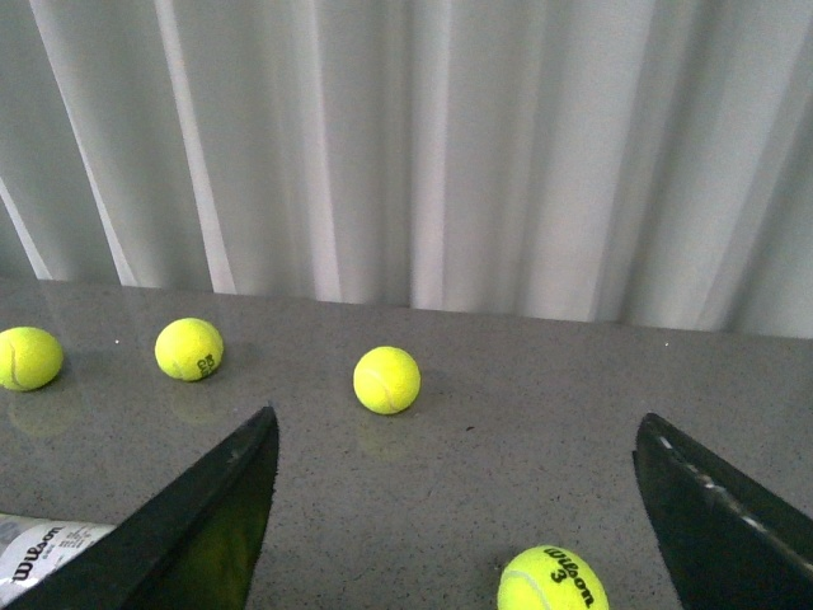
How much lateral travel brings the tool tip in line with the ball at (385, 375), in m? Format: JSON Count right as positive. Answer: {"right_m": -0.030}
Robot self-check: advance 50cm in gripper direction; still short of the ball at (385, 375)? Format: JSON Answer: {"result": false}
